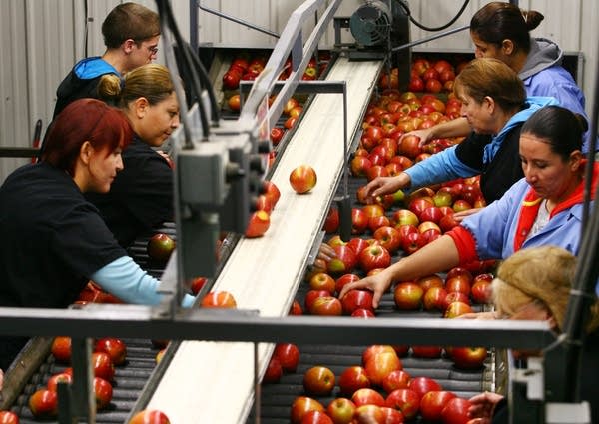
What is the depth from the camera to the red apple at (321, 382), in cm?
367.8
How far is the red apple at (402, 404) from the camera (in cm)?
352.1
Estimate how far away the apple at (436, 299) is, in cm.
412.5
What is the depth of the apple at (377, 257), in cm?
450.0
